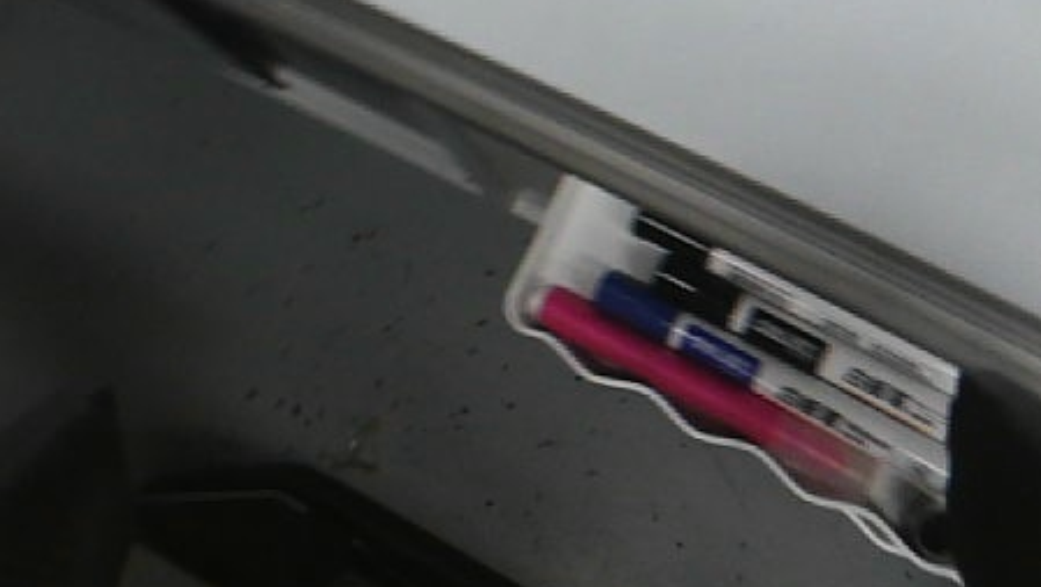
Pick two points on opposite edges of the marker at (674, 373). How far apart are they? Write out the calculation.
Actual span ≈ 12.9 cm
Endpoints: (540, 296), (871, 487)
Span in the image = √((871 − 540)² + (487 − 296)²) = 382 px
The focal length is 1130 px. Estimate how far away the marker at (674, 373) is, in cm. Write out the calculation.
Distance = focal length × actual span ÷ span in the image = 1130 × 12.9 ÷ 382 = 38.2 cm
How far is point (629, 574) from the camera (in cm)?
100.8
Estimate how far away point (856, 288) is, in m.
0.252
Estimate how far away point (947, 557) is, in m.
0.364
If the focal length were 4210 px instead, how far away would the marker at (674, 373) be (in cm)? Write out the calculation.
Distance = focal length × actual span ÷ span in the image = 4210 × 12.9 ÷ 382 = 142.2 cm
